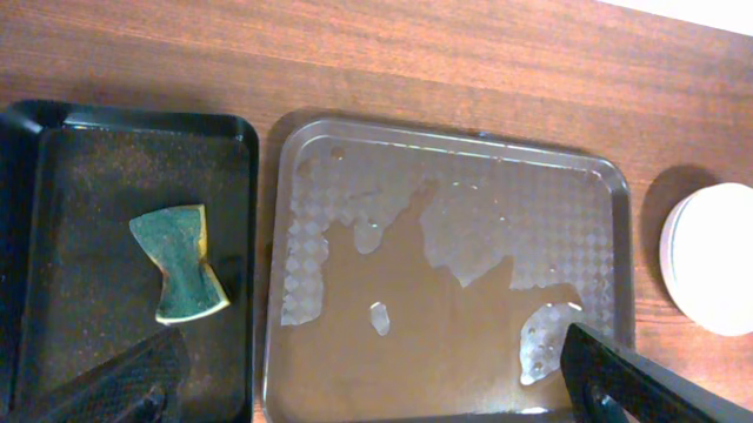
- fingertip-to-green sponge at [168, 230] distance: 271 mm
